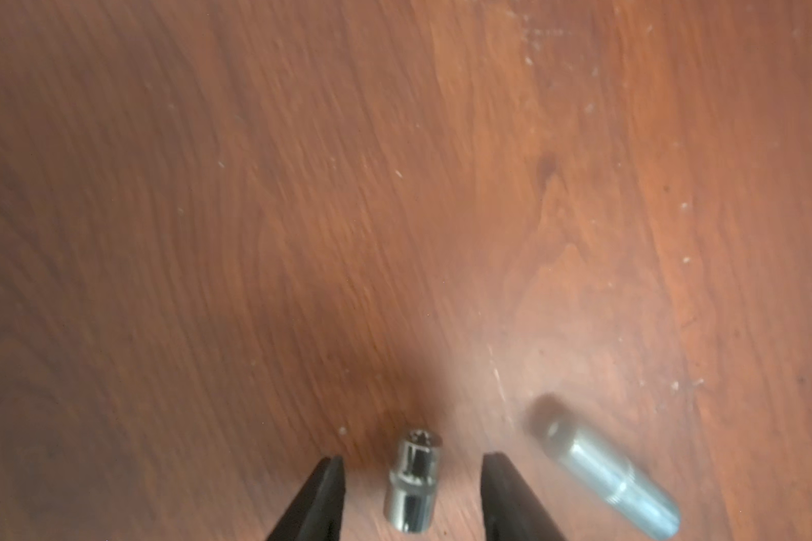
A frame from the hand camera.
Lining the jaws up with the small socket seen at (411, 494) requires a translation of 0.2 centimeters to the left and 2.3 centimeters down.
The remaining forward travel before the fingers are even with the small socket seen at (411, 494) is 0.6 centimeters.
